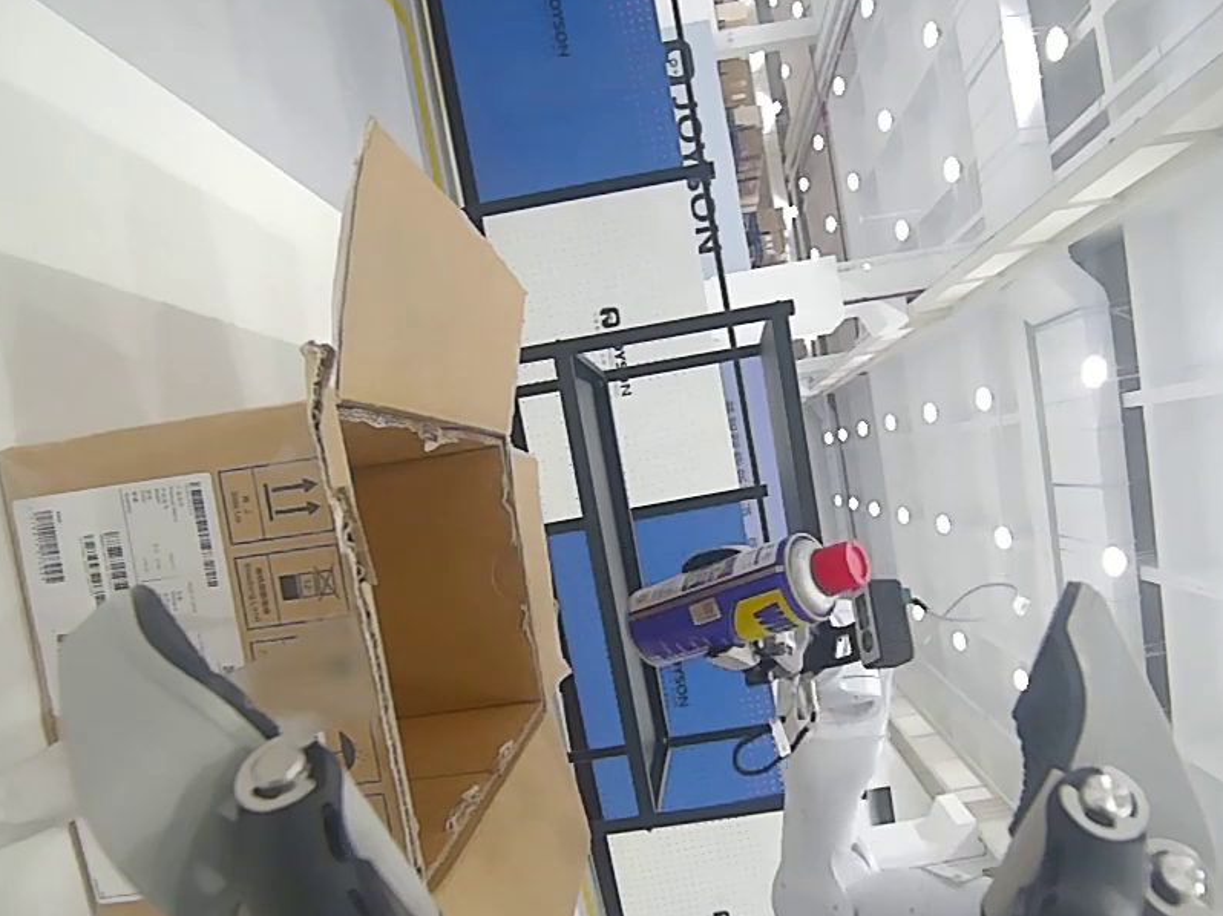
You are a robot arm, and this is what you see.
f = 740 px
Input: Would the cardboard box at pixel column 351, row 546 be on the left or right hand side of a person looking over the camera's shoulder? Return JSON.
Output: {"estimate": "left"}
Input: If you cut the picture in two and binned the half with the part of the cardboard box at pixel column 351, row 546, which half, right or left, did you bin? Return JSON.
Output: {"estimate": "left"}
